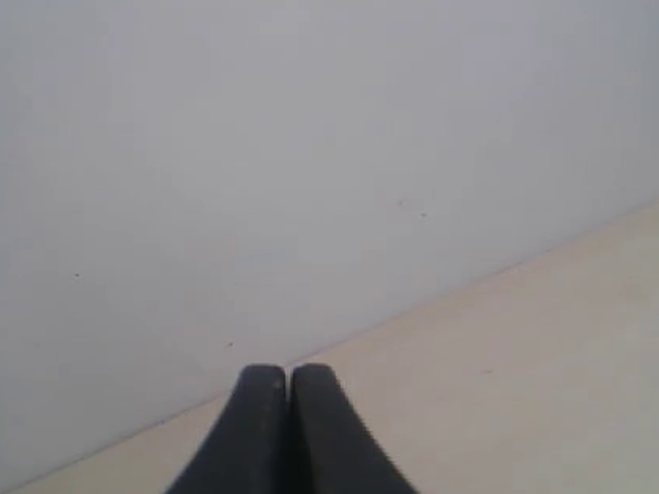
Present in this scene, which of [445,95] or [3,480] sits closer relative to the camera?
[445,95]

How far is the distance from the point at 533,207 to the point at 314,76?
0.223 metres

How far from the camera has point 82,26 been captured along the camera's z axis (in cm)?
55.2

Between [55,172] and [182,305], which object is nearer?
[55,172]

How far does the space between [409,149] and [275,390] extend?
541mm

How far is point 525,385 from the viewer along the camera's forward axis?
54.7 cm

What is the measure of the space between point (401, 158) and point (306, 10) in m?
0.144

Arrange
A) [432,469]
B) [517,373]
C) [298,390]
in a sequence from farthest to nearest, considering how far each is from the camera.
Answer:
[517,373] > [432,469] > [298,390]

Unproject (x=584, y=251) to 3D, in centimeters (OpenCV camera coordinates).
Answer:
(21.5, 0.3, 67.6)

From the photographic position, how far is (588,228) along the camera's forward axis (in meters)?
0.690

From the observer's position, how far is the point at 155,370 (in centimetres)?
69.6

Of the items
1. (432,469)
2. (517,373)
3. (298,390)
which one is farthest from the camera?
(517,373)

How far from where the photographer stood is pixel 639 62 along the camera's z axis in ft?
2.061

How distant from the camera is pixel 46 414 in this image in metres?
0.701

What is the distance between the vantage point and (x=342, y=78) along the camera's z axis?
23.59 inches

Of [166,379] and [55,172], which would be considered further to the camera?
[166,379]

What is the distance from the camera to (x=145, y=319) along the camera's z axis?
672 mm

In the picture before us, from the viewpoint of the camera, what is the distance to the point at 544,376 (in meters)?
0.547

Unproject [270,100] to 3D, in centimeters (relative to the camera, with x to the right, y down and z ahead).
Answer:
(-4.6, -11.4, 59.9)

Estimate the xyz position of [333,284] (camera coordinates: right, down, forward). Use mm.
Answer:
(3, 33, 681)

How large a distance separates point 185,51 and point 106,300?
22.7cm

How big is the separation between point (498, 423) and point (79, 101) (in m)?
0.379

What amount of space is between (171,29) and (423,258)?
0.942 feet
